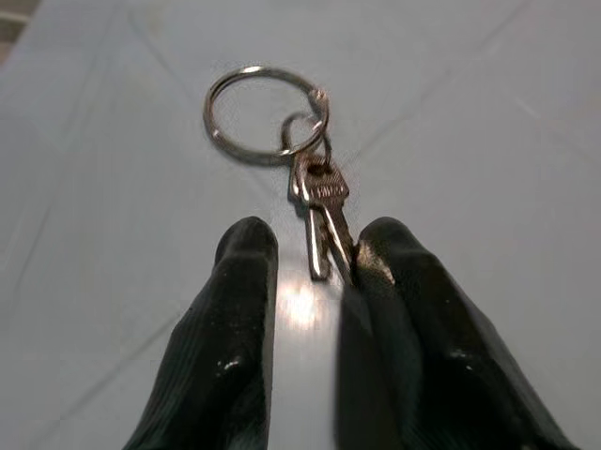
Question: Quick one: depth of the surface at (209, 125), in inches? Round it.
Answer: ~5 in

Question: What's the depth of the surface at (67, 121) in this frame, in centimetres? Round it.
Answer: ~12 cm

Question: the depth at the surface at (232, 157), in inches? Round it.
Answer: ~5 in

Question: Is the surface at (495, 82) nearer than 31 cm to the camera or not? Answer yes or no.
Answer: yes

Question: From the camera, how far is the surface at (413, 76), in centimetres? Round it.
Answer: ~15 cm

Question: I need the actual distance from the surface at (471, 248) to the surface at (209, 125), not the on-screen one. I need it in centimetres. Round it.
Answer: ~9 cm

